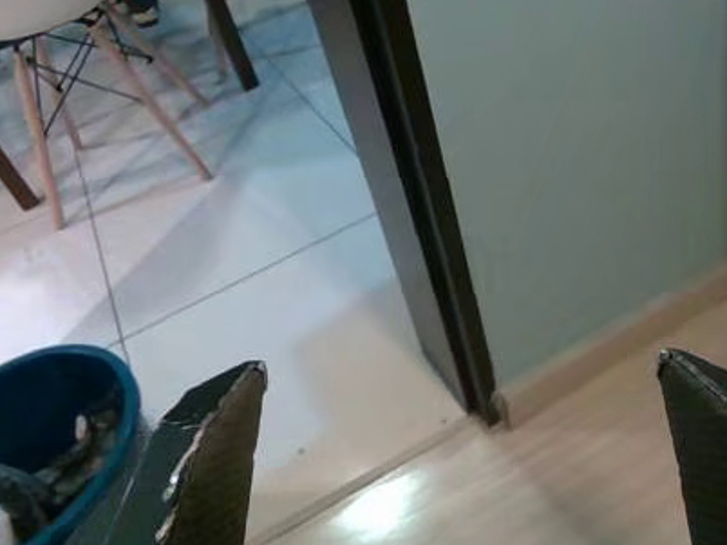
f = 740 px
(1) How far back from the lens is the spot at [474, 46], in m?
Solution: I'd say 0.658 m.
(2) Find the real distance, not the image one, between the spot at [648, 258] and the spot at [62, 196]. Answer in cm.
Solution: Looks like 123.4 cm.
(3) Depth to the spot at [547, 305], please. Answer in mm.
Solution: Roughly 889 mm.
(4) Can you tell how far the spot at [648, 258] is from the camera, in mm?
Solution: I'd estimate 917 mm.
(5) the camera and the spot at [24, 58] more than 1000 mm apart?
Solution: yes
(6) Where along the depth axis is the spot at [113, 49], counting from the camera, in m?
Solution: 1.453 m from the camera.
